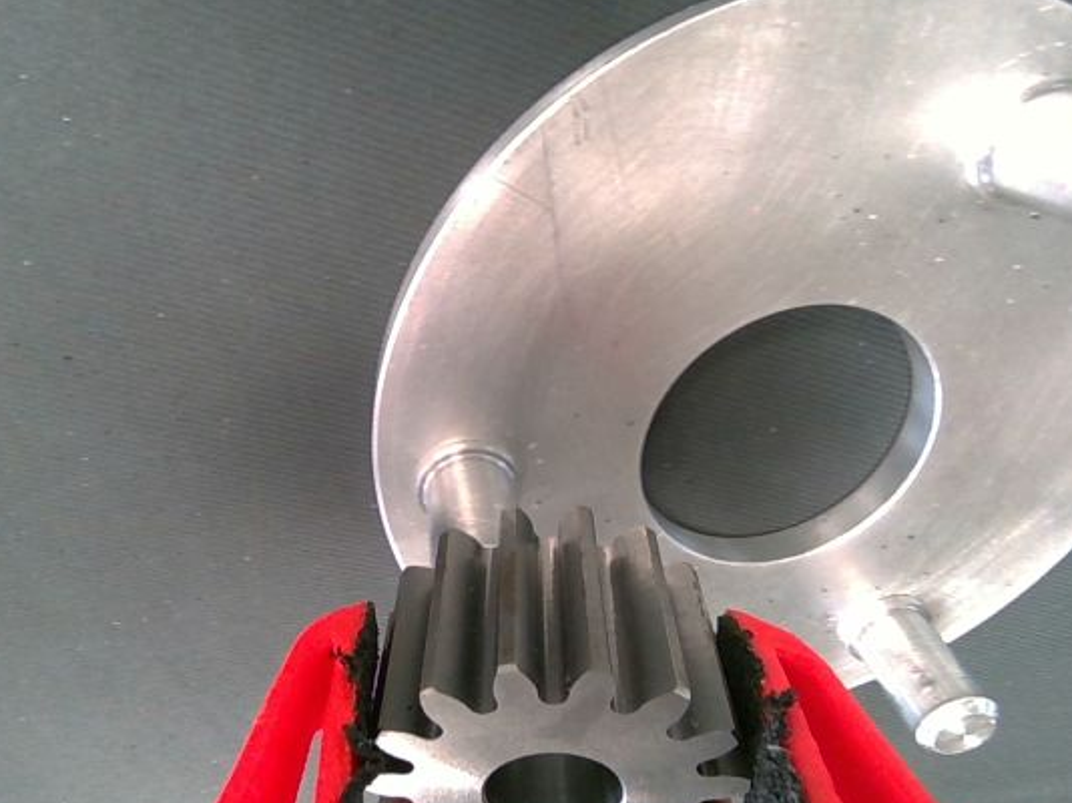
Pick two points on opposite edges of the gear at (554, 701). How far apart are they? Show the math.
Physical size ≈ 3.7 cm
Edges: (379, 708), (726, 696)
Size in the image = √((726 − 379)² + (708 − 696)²) = 347 px
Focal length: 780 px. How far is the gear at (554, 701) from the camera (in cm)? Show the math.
Depth = focal length × physical size ÷ size in the image = 780 × 3.7 ÷ 347 = 8.3 cm
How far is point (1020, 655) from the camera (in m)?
0.17
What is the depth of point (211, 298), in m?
0.11
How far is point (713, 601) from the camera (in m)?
0.15
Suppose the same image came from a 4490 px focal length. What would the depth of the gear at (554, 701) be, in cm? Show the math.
Depth = focal length × physical size ÷ size in the image = 4490 × 3.7 ÷ 347 = 47.9 cm
